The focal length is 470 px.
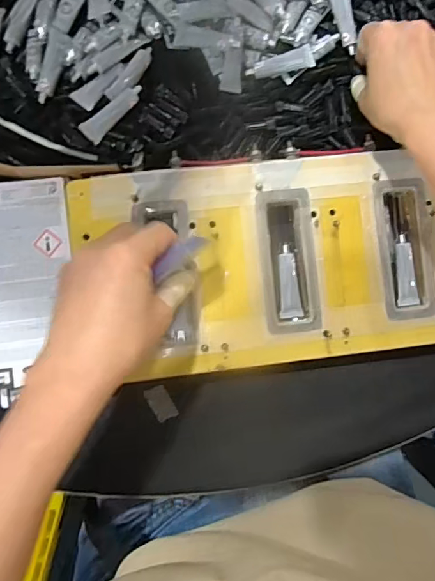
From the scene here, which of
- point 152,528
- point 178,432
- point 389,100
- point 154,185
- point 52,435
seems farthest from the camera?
point 152,528

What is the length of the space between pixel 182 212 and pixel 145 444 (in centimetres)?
20.5

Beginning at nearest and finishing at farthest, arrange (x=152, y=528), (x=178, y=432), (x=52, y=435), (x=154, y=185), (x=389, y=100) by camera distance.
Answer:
(x=52, y=435) < (x=389, y=100) < (x=154, y=185) < (x=178, y=432) < (x=152, y=528)

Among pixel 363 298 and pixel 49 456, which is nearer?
pixel 49 456

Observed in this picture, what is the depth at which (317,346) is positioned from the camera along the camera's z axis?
37.9cm

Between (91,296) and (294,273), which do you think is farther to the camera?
(294,273)

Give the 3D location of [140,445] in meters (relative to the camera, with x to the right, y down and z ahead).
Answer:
(-0.064, 0.133, 0.428)

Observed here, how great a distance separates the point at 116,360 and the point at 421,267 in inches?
10.07

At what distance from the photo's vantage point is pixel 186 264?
0.371m

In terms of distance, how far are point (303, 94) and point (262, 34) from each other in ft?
0.199

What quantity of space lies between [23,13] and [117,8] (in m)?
0.078

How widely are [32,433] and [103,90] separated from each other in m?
0.266

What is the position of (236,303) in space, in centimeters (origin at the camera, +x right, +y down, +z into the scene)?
(1.6, 0.9, 37.9)

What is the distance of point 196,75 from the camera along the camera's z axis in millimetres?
394

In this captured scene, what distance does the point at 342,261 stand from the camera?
0.376 meters

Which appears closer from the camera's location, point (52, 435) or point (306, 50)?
point (52, 435)

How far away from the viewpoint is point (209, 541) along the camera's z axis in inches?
13.83

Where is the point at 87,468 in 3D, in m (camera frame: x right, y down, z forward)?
(-0.107, 0.147, 0.417)

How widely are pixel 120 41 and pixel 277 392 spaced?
329 mm

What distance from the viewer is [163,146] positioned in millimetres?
390

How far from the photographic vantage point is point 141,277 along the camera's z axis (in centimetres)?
28.9

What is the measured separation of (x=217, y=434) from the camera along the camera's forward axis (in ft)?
1.406

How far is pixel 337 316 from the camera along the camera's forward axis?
0.378m
